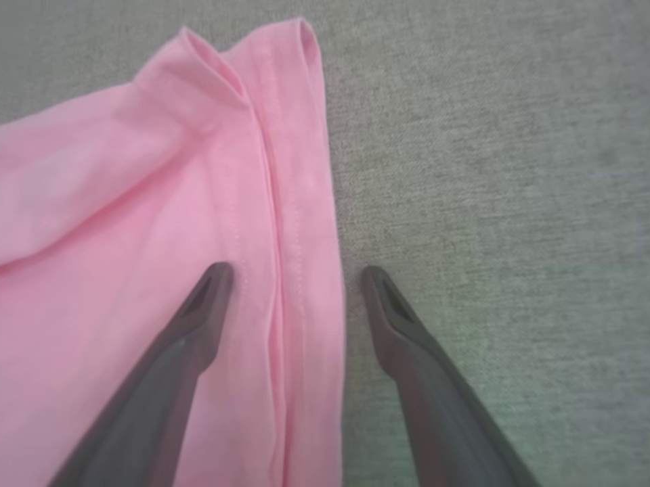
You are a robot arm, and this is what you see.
garment pixel:
x=229, y=203
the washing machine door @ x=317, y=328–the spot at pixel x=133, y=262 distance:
not in frame
